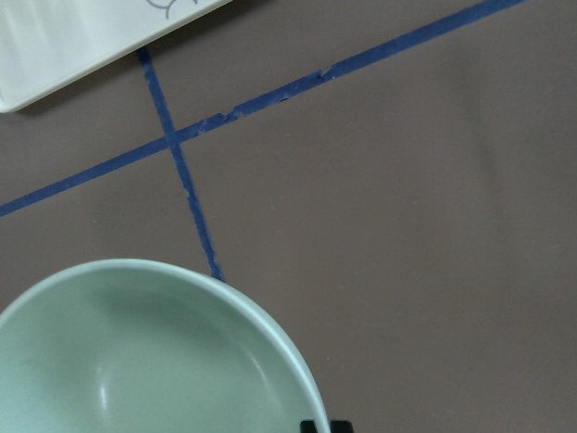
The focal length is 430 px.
the spot at pixel (381,367) vs the spot at pixel (562,152) nearer: the spot at pixel (562,152)
the spot at pixel (384,74) z-depth: 29.4 centimetres
camera proximity the spot at pixel (289,215) vs the spot at pixel (509,62): the spot at pixel (509,62)
